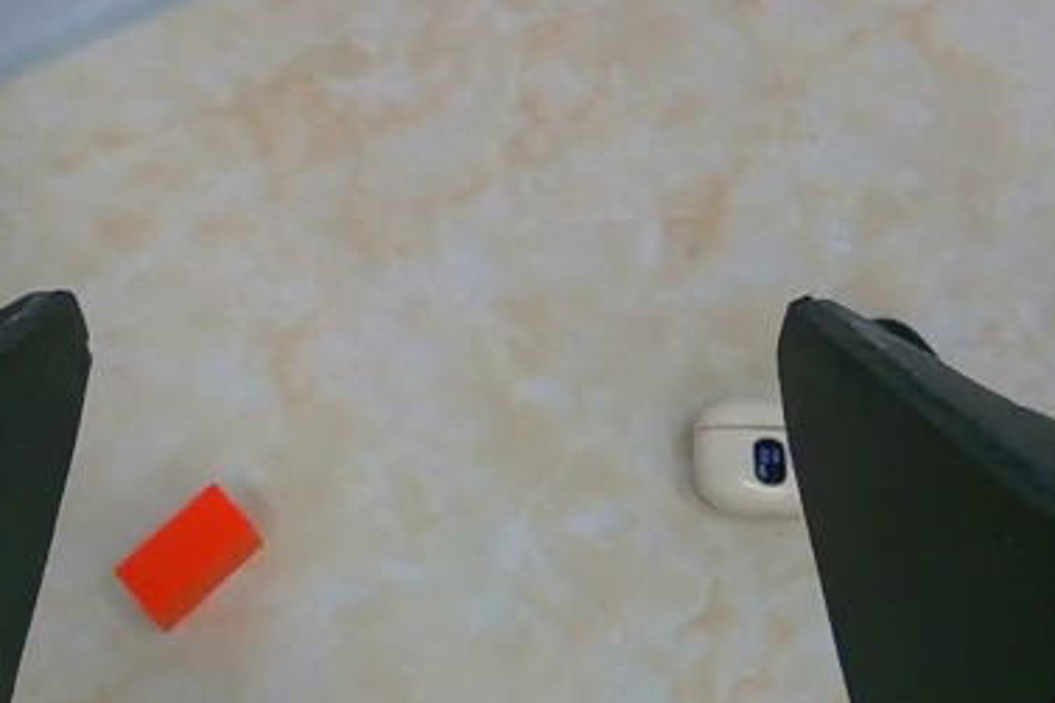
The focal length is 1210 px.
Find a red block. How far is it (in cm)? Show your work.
Pixel: (208, 539)
Edges: (140, 601), (240, 511)
Size in pixels = √((240 − 140)² + (601 − 511)²) = 135 px
Real size ≈ 4.9 cm
Depth = focal length × real size ÷ size in pixels = 1210 × 4.9 ÷ 135 = 43.9 cm
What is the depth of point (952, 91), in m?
0.582
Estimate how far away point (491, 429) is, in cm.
50.5
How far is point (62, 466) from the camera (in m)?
0.143
